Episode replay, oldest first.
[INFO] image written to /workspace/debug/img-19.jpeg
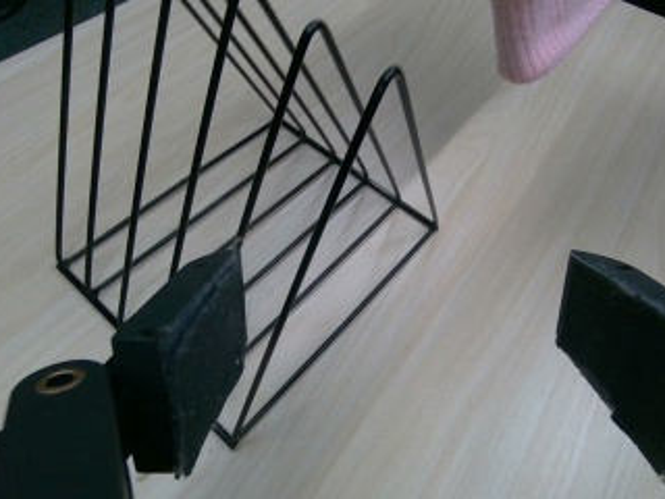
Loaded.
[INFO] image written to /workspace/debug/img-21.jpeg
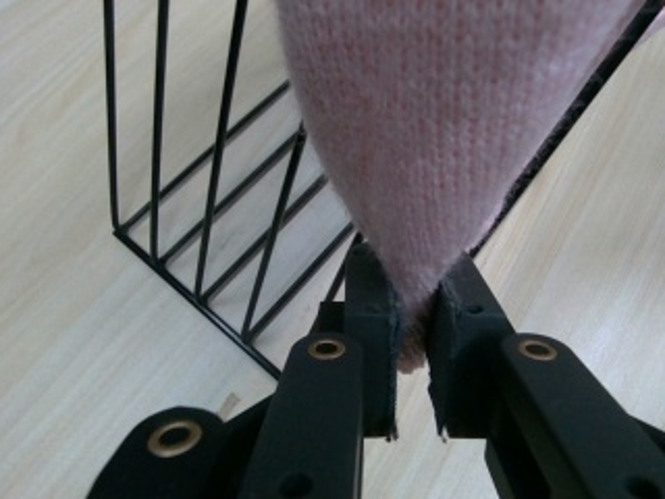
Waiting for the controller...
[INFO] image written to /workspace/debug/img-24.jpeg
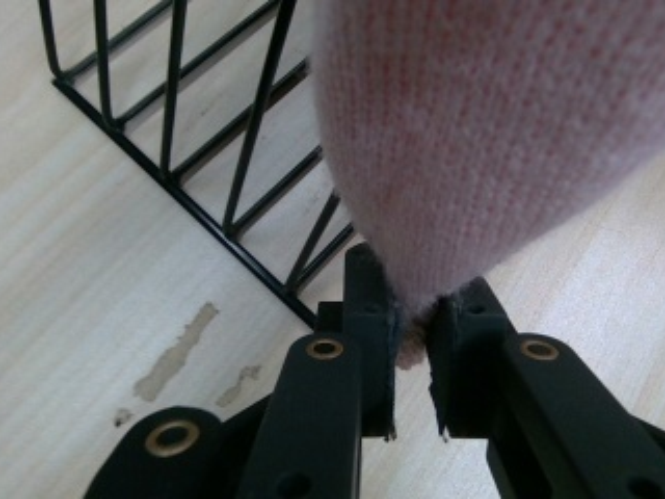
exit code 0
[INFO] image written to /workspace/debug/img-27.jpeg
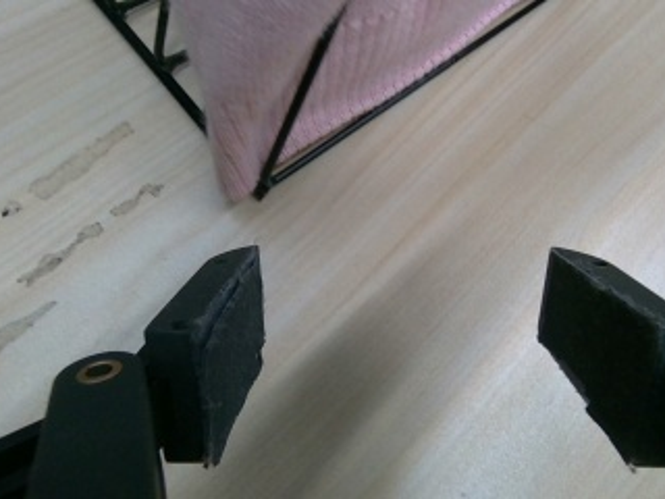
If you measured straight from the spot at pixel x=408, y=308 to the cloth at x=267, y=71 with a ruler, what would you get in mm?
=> 88 millimetres
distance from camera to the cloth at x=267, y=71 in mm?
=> 101 millimetres
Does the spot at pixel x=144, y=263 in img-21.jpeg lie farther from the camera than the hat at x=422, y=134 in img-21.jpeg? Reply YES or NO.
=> YES
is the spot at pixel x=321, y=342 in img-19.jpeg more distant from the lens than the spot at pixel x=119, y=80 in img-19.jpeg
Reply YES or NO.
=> NO
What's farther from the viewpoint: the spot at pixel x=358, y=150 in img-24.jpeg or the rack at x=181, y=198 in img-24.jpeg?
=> the rack at x=181, y=198 in img-24.jpeg
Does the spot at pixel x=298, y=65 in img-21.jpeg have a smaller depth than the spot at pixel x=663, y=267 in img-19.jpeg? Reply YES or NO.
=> YES
